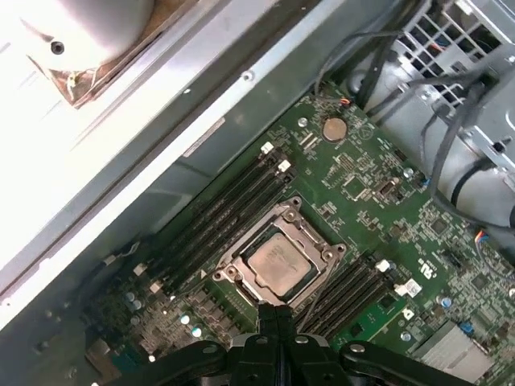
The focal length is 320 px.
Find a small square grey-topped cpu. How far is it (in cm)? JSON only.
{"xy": [279, 265], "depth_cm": 26.9}
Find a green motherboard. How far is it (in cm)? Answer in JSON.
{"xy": [323, 216], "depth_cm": 27.6}
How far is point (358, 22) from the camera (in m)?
0.227
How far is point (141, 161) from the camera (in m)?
0.132
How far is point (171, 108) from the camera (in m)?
0.131
